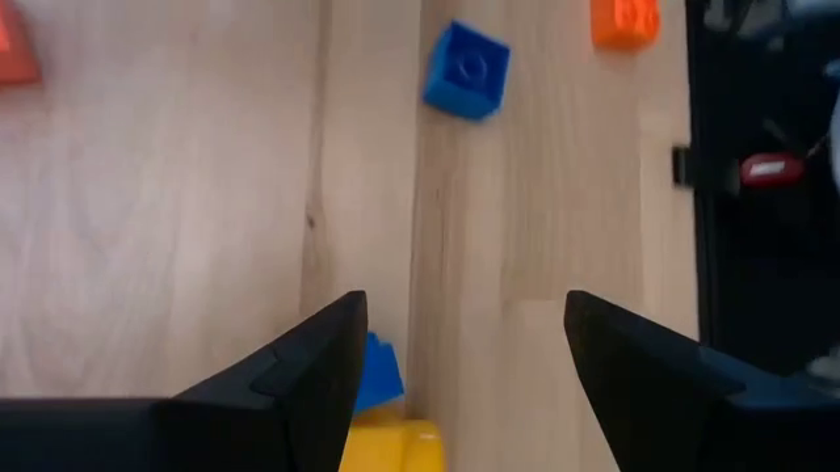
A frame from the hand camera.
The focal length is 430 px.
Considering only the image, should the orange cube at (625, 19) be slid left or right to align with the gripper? left
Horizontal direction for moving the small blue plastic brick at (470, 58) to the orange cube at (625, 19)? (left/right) right
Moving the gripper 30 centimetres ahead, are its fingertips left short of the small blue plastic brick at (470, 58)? No
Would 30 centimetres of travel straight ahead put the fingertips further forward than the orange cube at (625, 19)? Yes
